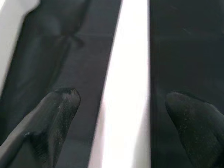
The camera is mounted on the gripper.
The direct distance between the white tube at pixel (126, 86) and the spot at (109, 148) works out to 50 millimetres.
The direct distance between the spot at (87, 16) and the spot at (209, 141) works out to 214 millimetres.
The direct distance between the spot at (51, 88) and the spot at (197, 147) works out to 145 millimetres.
